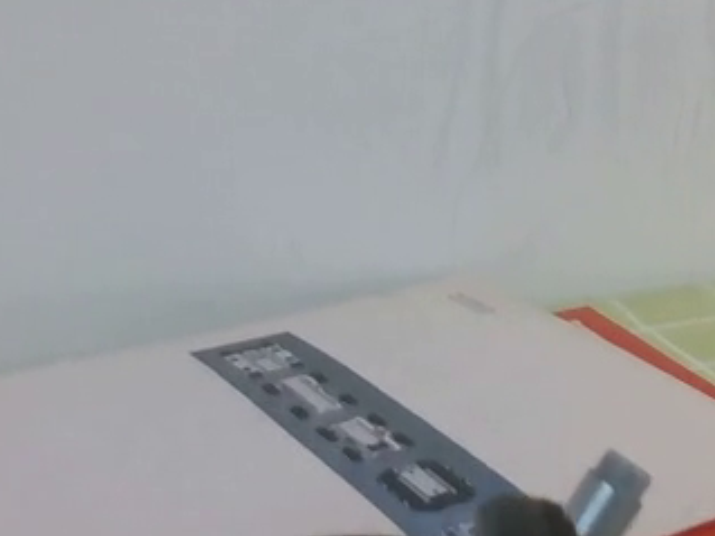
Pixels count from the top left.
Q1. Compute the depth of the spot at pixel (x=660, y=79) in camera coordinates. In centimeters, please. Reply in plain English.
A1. The distance from the camera to the spot at pixel (x=660, y=79) is 60.4cm.

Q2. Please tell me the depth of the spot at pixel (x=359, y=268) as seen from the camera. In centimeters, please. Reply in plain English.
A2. From where the picture was taken, the spot at pixel (x=359, y=268) is about 59.0cm away.

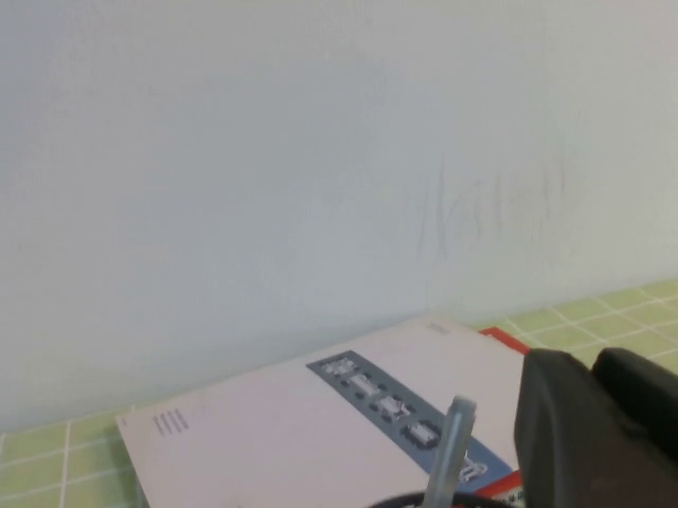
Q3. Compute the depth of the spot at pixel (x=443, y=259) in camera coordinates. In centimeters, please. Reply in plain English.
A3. The distance from the camera to the spot at pixel (x=443, y=259) is 58.1cm.

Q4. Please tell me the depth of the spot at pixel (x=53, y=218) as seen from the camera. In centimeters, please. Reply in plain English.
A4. From where the picture was taken, the spot at pixel (x=53, y=218) is about 47.5cm away.

